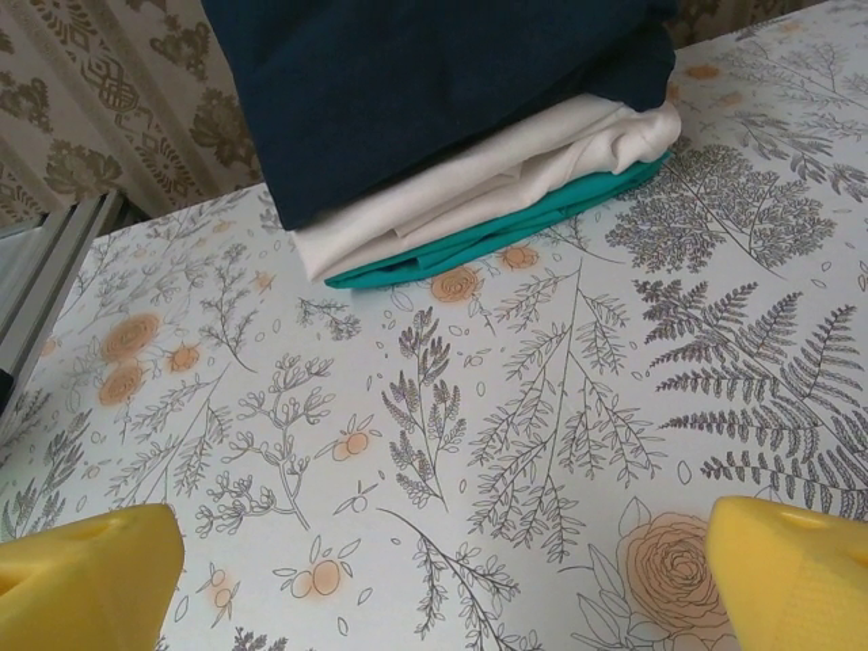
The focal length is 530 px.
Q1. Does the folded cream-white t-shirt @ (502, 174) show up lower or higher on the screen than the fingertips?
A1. higher

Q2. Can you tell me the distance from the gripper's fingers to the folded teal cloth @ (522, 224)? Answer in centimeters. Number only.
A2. 23

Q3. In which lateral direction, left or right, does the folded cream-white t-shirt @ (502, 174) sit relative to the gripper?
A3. right

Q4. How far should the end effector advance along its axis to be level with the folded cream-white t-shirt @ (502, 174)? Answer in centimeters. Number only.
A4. 22

